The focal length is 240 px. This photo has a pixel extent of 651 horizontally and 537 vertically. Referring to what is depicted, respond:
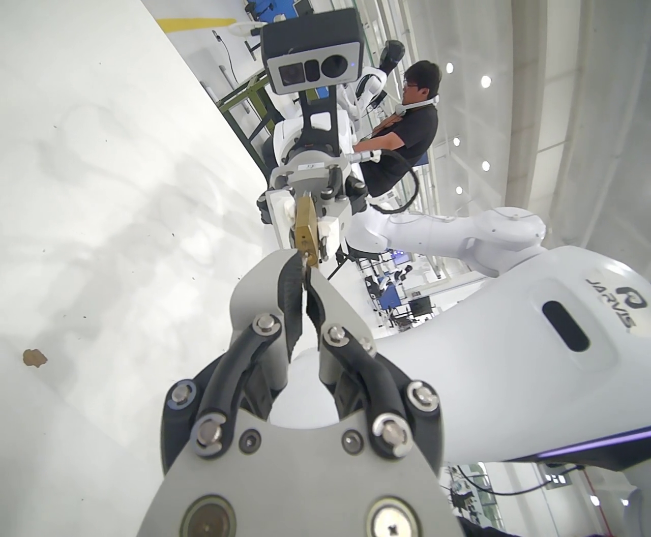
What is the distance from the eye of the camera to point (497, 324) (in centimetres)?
33.0

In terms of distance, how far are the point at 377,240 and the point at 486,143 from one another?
534.2 centimetres

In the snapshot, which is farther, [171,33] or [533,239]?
[171,33]

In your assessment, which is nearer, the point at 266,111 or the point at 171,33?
the point at 266,111

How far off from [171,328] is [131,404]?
0.258ft

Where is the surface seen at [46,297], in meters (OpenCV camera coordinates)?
(-0.189, 0.019, 0.162)

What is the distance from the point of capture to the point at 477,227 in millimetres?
483

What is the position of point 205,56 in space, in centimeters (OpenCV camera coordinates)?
(-94.8, -198.2, 211.5)

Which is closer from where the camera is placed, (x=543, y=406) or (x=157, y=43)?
(x=543, y=406)

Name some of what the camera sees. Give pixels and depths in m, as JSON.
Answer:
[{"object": "table", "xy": [101, 152], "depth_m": 0.240}, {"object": "key", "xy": [306, 259], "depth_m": 0.133}, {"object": "lock", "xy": [305, 230], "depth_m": 0.129}]

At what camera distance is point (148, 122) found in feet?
1.039

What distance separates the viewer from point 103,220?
22.2cm

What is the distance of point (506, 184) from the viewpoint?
14.389 ft

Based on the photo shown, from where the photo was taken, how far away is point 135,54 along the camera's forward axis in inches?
12.87

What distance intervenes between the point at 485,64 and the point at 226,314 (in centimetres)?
533.4

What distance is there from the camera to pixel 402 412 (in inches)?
2.55

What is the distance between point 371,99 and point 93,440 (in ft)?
8.739

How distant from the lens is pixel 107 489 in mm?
152
